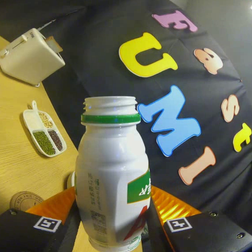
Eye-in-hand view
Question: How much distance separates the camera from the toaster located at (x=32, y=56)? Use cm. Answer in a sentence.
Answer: Relative to the camera, the toaster located at (x=32, y=56) sits at a depth of 35.0 centimetres.

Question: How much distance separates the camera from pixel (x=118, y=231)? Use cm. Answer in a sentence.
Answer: Relative to the camera, pixel (x=118, y=231) sits at a depth of 8.5 centimetres.

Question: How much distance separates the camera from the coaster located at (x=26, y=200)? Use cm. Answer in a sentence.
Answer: Relative to the camera, the coaster located at (x=26, y=200) sits at a depth of 17.9 centimetres.

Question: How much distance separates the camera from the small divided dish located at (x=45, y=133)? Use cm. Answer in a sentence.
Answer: Relative to the camera, the small divided dish located at (x=45, y=133) sits at a depth of 39.7 centimetres.

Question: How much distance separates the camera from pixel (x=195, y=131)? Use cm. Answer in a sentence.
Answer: Relative to the camera, pixel (x=195, y=131) sits at a depth of 78.0 centimetres.

